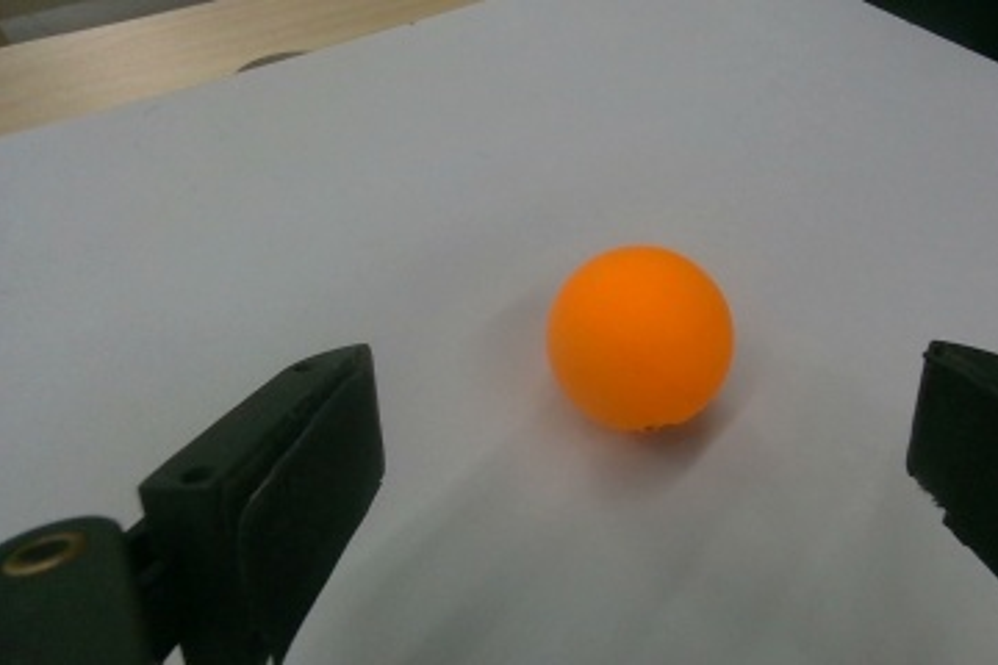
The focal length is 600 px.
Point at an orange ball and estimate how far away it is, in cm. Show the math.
Location: (641, 336)
Edge pixels: (547, 339), (733, 339)
Size in pixels = 733 - 547 = 186 px
Physical size ~ 3.8 cm
Depth = focal length * physical size / size in pixels = 600 * 3.8 / 186 = 12.3 cm
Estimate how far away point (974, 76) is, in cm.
27.1
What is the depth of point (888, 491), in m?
0.138
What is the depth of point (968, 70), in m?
0.273
